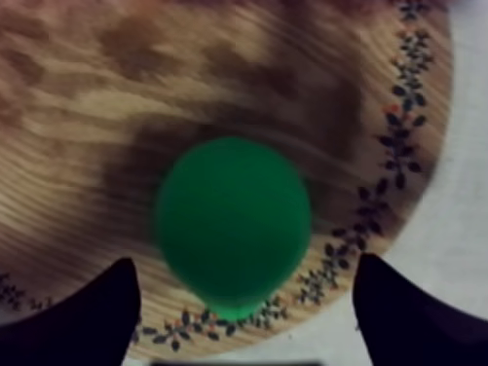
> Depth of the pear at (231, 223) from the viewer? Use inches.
5.0
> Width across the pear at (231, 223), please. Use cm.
5.8
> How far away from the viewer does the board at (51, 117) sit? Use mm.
153
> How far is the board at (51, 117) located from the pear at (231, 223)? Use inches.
4.0
